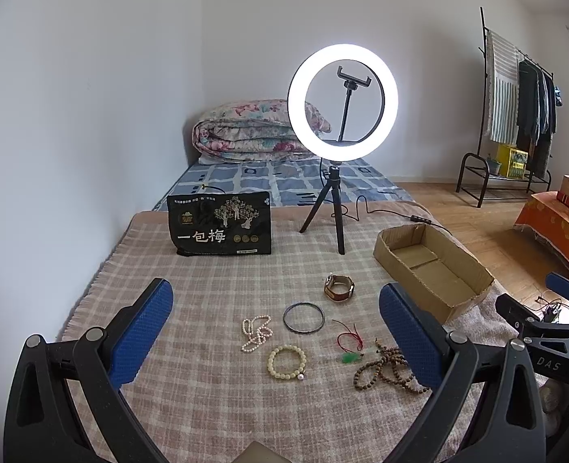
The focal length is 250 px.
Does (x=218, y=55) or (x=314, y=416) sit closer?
(x=314, y=416)

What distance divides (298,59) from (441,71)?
126.2 centimetres

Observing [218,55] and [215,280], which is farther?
[218,55]

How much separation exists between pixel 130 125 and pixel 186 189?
0.40 meters

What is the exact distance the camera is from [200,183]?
3.414ft

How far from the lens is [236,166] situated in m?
1.25

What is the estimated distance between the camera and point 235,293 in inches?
18.54

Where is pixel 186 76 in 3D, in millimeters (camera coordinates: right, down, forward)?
(-541, -849, 1115)

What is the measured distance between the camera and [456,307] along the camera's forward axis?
1.098 ft

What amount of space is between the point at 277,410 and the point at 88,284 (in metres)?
0.49

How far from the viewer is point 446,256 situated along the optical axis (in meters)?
0.51

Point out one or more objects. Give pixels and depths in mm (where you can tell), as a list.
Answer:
- pearl strand [256, 332]
- black snack bag [220, 225]: 554 mm
- cream bead bracelet [286, 362]
- green pendant [350, 342]: 372 mm
- brown-strap watch [339, 287]: 487 mm
- checked blanket [207, 393]: 292 mm

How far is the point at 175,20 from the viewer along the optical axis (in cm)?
80.3

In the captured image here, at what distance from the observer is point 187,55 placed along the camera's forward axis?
1.09 metres

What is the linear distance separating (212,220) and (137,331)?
19.08 inches

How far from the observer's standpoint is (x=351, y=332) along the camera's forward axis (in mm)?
390

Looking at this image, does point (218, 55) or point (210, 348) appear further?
point (218, 55)

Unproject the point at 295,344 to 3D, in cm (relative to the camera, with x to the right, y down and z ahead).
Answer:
(1.8, 18.2, 37.3)
